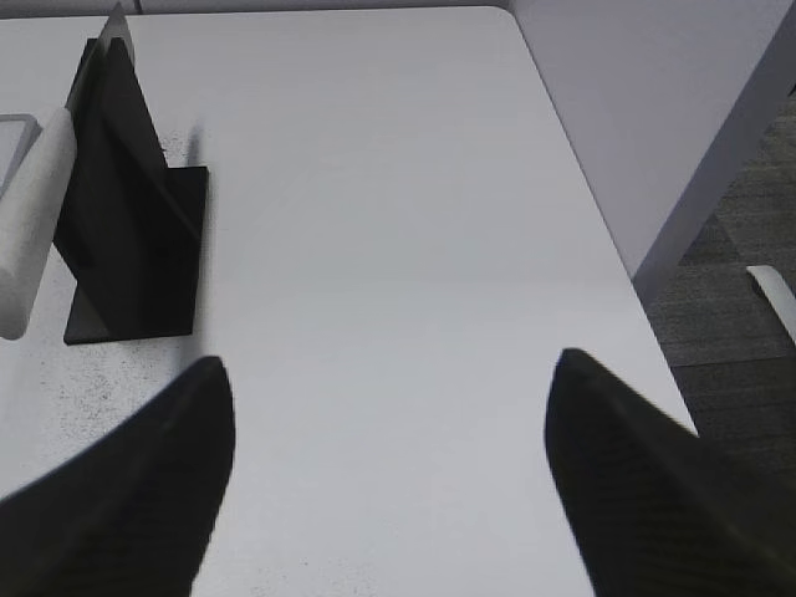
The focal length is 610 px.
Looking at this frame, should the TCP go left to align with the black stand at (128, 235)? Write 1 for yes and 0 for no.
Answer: 1
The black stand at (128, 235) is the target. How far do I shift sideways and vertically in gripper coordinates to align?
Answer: Move 15.9cm left and 6.1cm down.
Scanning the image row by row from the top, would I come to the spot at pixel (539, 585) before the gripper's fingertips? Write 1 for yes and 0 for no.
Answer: 0.
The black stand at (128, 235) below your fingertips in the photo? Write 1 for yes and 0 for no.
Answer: 0.
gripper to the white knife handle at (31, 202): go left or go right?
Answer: The white knife handle at (31, 202)? left.
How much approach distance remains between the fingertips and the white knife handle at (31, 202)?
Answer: 16.3cm forward.
